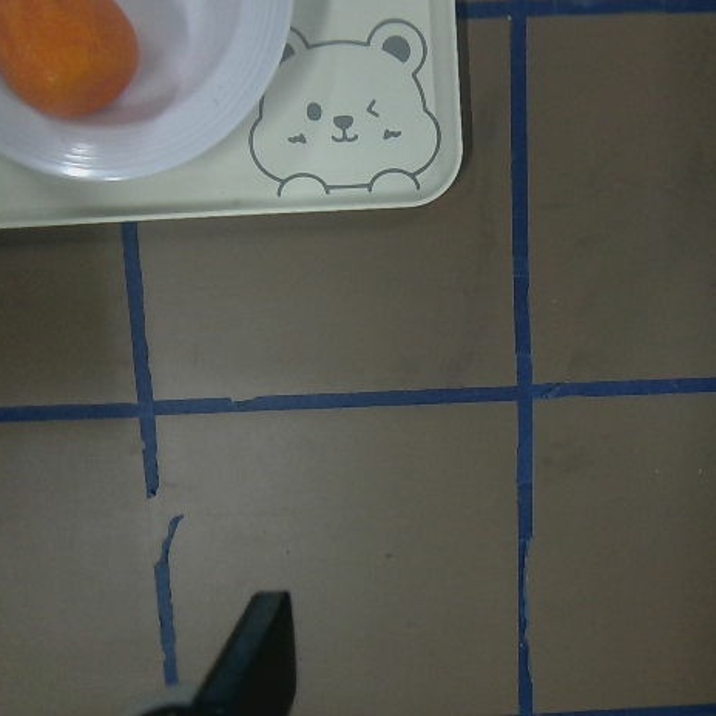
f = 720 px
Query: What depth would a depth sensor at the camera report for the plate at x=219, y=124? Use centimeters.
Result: Somewhere near 43 centimetres.
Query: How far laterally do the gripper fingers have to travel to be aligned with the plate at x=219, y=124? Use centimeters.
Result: About 15 centimetres to the left, I think.
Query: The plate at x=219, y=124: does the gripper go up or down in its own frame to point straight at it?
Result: Move the gripper up.
